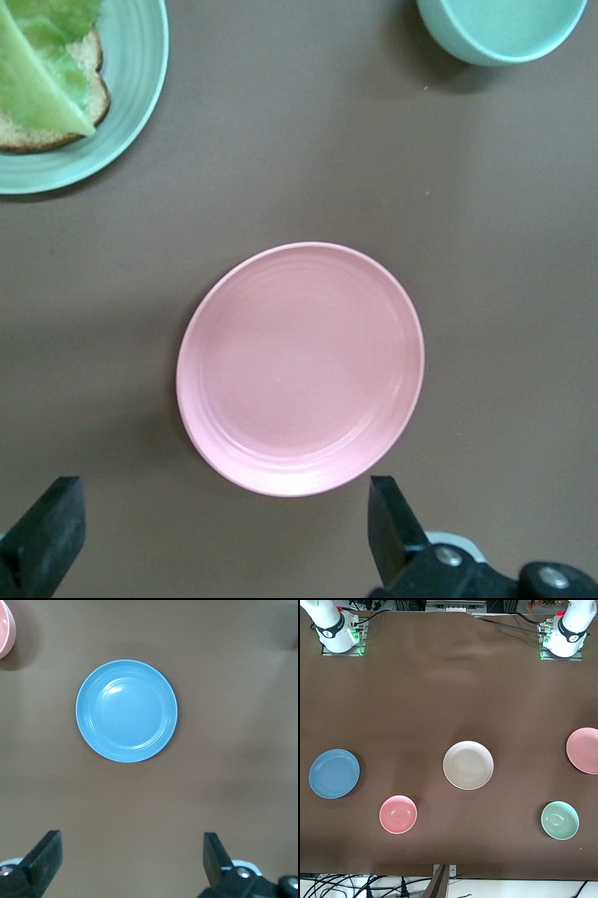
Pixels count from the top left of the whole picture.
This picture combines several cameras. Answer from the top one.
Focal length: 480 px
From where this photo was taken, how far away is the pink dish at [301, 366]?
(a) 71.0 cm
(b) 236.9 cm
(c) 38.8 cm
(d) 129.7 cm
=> c
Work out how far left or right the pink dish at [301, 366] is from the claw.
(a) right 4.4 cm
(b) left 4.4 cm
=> a
